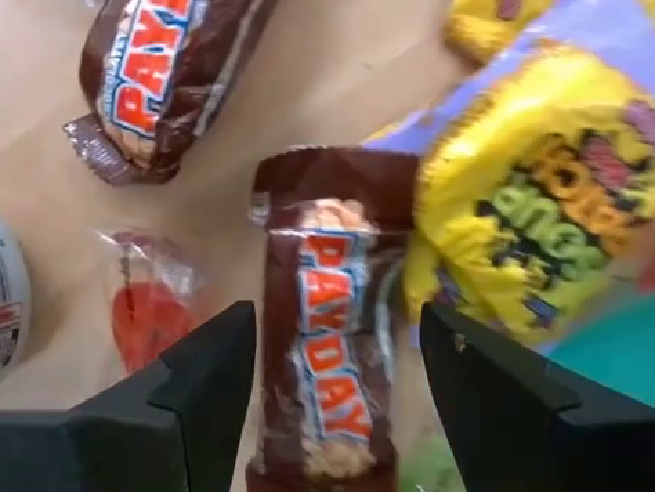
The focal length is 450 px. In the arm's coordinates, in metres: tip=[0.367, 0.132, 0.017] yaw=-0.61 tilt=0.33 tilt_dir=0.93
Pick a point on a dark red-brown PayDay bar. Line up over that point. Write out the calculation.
Dark red-brown PayDay bar: at (321, 326)
Spot straight below the gripper: (343, 324)
Gap right in the picture ≈ -0.006 m
Gap up in the picture ≈ 0.000 m
Picture right, in the arm's axes = (cos(yaw), sin(yaw)) = (cos(-0.61), sin(-0.61)) = (0.820, -0.573)
Picture up, in the arm's axes = (-sin(yaw), cos(yaw)) = (0.573, 0.820)
Move = gap right × picture right + gap up × picture up = -0.006 × (0.820, -0.573) + 0.000 × (0.573, 0.820) = (-0.005, 0.003) m
New position = tip + move = (0.367, 0.132) + (-0.005, 0.003) = (0.362, 0.135) m
Length of the move = √((-0.005)² + 0.003²) = 0.006 m
Lined up to begin with (within 0.02 m)? 0.006 < 0.02, so yes
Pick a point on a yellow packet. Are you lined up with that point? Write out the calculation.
Yellow packet: at (535, 202)
Spot straight below the gripper: (343, 324)
Gap right in the picture ≈ 0.043 m
Gap up in the picture ≈ 0.029 m
Picture right, in the arm's axes = (cos(yaw), sin(yaw)) = (cos(-0.61), sin(-0.61)) = (0.820, -0.573)
Picture up, in the arm's axes = (-sin(yaw), cos(yaw)) = (0.573, 0.820)
Move = gap right × picture right + gap up × picture up = 0.043 × (0.820, -0.573) + 0.029 × (0.573, 0.820) = (0.052, -0.001) m
New position = tip + move = (0.367, 0.132) + (0.052, -0.001) = (0.419, 0.131) m
Length of the move = √(0.052² + (-0.001)²) = 0.052 m
Lined up (within 0.02 m)? 0.052 ≥ 0.02, so no
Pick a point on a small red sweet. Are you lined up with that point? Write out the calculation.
Small red sweet: at (141, 290)
Spot straight below the gripper: (343, 324)
Gap right in the picture ≈ -0.055 m
Gap up in the picture ≈ 0.007 m
Picture right, in the arm's axes = (cos(yaw), sin(yaw)) = (cos(-0.61), sin(-0.61)) = (0.820, -0.573)
Picture up, in the arm's axes = (-sin(yaw), cos(yaw)) = (0.573, 0.820)
Move = gap right × picture right + gap up × picture up = -0.055 × (0.820, -0.573) + 0.007 × (0.573, 0.820) = (-0.041, 0.037) m
New position = tip + move = (0.367, 0.132) + (-0.041, 0.037) = (0.326, 0.169) m
Length of the move = √((-0.041)² + 0.037²) = 0.055 m
Lined up (within 0.02 m)? 0.055 ≥ 0.02, so no
